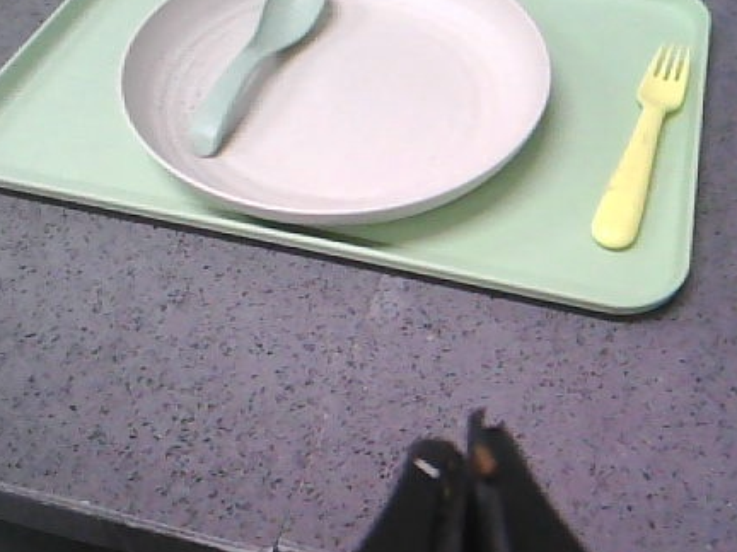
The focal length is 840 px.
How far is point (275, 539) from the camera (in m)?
0.317
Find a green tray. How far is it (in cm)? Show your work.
Position in the image: (46, 130)
Opposite edges: (38, 29), (697, 160)
Apparent size = sqrt((697 - 38)^2 + (160 - 29)^2) = 672 px
Real size ≈ 37.8 cm
Distance from the camera = focal length * real size / apparent size = 840 * 37.8 / 672 = 47.2 cm
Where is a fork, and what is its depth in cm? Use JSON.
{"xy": [618, 215], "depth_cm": 41.2}
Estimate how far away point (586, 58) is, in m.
0.501
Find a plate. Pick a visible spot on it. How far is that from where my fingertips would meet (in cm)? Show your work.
Where the fingertips would meet: at (470, 501), depth ≈ 11.7 cm
Plate: at (413, 91), depth ≈ 47.3 cm
Ahead = object depth - fingertip depth = 47.3 - 11.7 = 35.6 cm
Right of the fingertips ≈ -2.3 cm
Down from the fingertips ≈ -13.4 cm
Total distance = sqrt(ahead^2 + right^2 + down^2) = sqrt(35.6^2 + (-2.3)^2 + (-13.4)^2) = 38.1 cm
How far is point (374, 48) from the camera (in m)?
0.496
